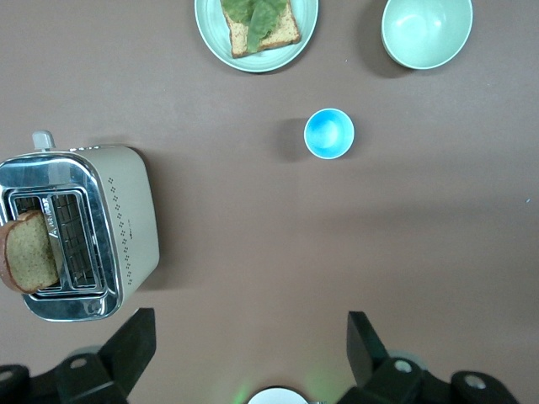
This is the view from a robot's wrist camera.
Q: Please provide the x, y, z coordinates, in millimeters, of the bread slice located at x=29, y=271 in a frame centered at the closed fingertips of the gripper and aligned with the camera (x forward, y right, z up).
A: (273, -318, -27)
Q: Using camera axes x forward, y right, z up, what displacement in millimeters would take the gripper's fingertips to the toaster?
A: (273, -234, 81)
